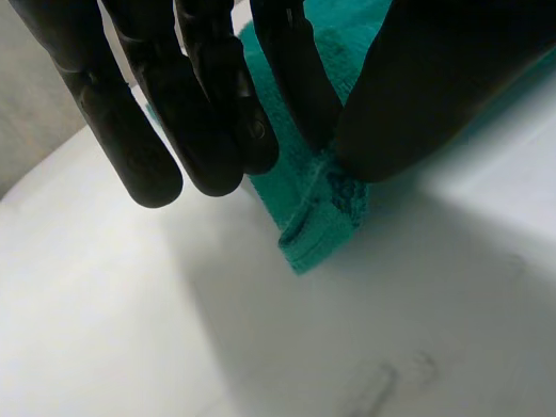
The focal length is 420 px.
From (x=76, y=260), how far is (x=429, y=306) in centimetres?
22.4

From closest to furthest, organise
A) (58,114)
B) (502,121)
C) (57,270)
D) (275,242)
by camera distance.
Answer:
(502,121), (275,242), (57,270), (58,114)

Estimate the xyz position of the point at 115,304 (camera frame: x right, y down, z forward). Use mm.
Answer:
(-76, 45, 195)

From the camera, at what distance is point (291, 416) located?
0.108m

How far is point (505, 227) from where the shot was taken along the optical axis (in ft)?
0.363

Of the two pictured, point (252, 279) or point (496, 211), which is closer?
point (496, 211)

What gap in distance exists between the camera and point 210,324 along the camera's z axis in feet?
0.487

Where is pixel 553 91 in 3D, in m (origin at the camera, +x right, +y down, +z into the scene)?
(0.087, -0.037, 0.134)

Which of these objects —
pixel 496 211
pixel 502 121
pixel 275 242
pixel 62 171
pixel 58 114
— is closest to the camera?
pixel 496 211

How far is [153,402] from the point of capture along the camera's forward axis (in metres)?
0.139

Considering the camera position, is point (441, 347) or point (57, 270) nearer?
point (441, 347)

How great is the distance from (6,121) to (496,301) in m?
0.622

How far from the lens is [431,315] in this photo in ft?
0.347

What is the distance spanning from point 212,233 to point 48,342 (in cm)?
10.5

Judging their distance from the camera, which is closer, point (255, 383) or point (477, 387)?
point (477, 387)

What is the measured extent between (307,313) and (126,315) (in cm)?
9.5

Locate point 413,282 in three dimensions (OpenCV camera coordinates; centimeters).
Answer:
(3.7, 2.0, 11.5)

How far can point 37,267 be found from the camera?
29.2 centimetres

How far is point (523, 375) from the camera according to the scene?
8.6cm

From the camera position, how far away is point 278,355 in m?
0.124

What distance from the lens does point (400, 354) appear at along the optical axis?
10.4cm

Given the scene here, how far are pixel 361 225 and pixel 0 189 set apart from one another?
1.975 feet

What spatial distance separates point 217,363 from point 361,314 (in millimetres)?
50
